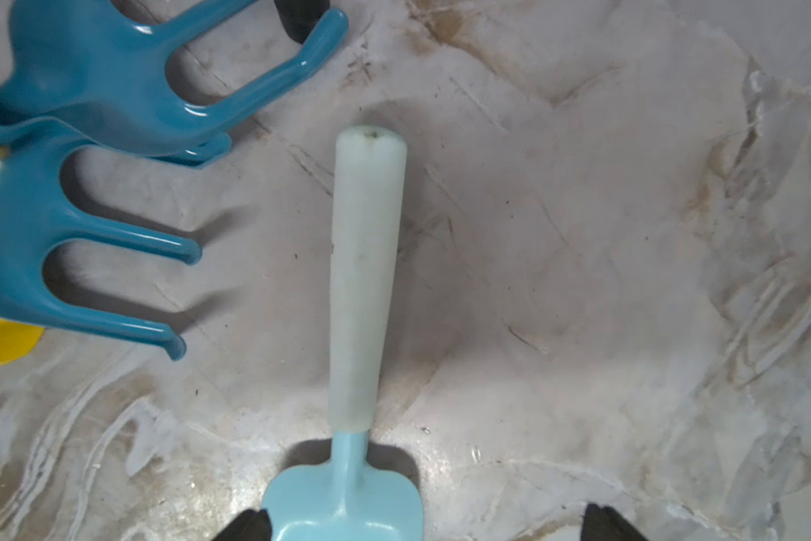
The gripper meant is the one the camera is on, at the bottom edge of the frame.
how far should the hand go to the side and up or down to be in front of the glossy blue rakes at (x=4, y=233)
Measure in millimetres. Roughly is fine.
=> Roughly 149mm to the left and 49mm up.
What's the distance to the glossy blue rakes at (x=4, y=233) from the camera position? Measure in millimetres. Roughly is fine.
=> Close to 135mm.
